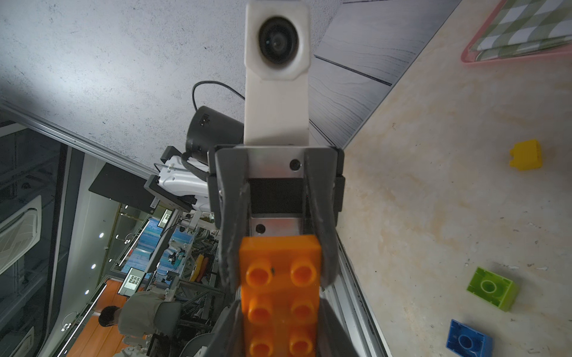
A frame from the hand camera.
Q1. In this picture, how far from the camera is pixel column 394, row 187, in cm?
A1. 41.4 cm

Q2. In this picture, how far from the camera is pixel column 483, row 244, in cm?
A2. 26.0 cm

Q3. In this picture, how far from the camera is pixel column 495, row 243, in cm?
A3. 25.1 cm

